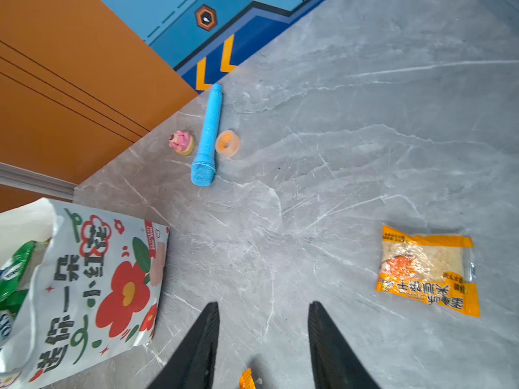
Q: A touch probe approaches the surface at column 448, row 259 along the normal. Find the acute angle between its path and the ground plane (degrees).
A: 64°
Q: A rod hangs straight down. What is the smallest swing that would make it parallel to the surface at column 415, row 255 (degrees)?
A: 70°
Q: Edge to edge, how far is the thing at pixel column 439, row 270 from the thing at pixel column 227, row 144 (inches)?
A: 11.8 inches
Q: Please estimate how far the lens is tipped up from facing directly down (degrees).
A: 34°
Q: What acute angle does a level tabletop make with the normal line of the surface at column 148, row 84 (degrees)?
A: 0°
